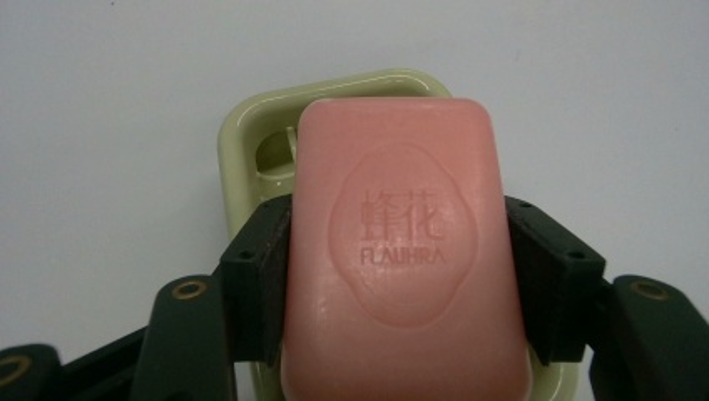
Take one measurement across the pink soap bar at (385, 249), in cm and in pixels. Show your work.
Physical size ~ 4.5 cm
Endpoints: (291, 249), (510, 249)
Size in pixels = 510 - 291 = 219 px
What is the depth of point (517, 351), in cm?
6.8
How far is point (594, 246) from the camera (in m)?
0.144
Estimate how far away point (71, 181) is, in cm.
14.7
